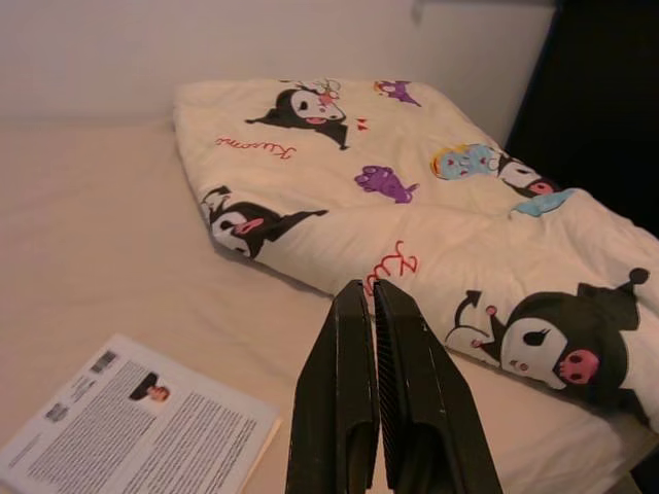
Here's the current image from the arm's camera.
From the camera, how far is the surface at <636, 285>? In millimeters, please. 468 mm
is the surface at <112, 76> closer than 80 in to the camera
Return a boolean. true
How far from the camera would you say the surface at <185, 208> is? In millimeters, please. 678 mm
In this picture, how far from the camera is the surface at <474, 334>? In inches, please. 19.0 in
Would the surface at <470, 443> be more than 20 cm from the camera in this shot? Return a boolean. false
